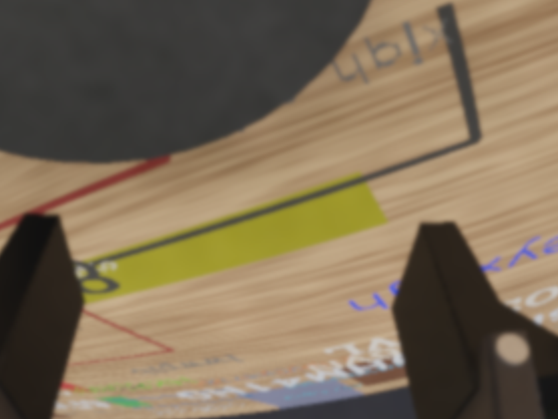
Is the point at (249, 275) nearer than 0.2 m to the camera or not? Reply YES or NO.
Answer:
YES.
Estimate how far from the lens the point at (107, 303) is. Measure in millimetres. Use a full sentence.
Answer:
Along the camera's viewing axis, the point at (107, 303) is 167 mm out.
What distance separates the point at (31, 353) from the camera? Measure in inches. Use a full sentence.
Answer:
Relative to the camera, the point at (31, 353) sits at a depth of 2.6 in.
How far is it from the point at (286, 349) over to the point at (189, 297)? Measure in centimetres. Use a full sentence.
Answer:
As the crow flies, the point at (286, 349) to the point at (189, 297) is 7.8 cm.
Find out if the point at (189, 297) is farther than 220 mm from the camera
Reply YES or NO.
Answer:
NO.
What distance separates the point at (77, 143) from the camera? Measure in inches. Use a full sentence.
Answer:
The point at (77, 143) has a depth from the camera of 3.5 in.
